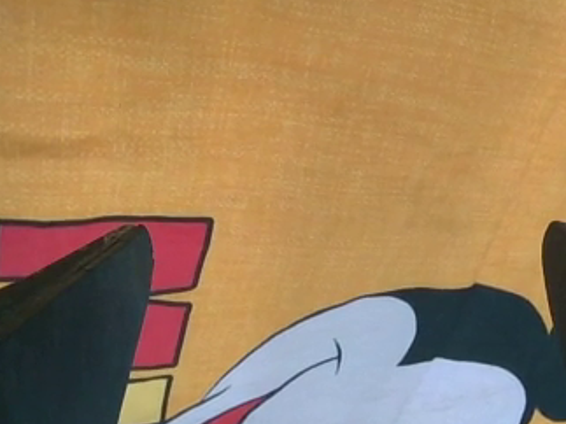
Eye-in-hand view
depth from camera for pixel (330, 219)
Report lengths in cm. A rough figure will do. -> around 28 cm
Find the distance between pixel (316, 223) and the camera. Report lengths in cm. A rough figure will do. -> around 28 cm
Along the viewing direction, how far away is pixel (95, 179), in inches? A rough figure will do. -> around 9 in
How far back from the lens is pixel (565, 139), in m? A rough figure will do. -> around 0.31 m
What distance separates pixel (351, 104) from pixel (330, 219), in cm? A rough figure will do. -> around 5 cm
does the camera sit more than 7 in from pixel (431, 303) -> yes
